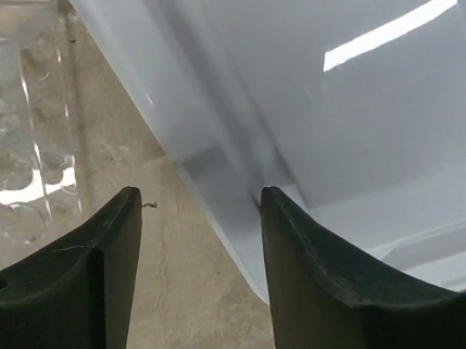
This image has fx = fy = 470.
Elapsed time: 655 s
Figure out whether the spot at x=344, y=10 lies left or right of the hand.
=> Right.
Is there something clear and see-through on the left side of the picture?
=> Yes
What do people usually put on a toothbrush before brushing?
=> Toothpaste
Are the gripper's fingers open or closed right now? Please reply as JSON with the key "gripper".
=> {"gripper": "open"}
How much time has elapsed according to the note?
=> 655 seconds
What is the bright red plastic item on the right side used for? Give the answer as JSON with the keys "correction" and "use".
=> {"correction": "The plastic item on the right is white or pale grey, not bright red.", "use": "It looks like a tray or container, but its exact use isn't clear."}
